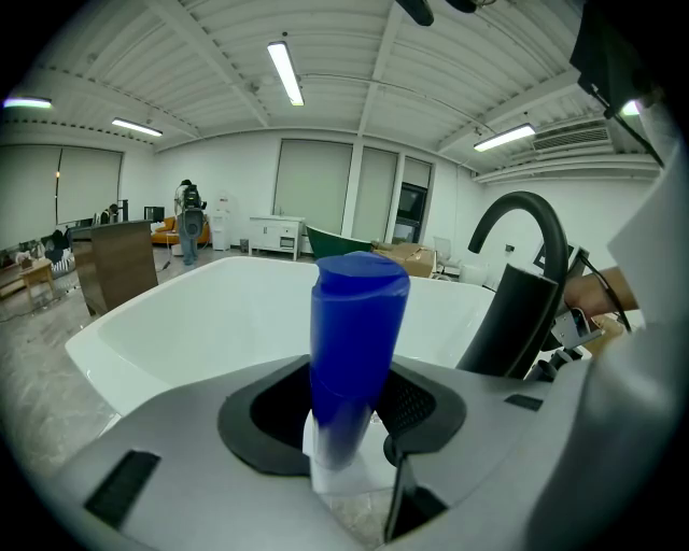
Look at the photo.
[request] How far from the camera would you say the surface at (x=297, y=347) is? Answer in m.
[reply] 0.7 metres
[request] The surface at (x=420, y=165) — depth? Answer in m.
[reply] 3.0 metres
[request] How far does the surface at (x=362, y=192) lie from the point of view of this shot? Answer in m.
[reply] 3.1 metres
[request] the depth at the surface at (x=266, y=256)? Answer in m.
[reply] 2.9 metres
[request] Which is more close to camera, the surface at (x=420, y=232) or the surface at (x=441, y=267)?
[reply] the surface at (x=441, y=267)
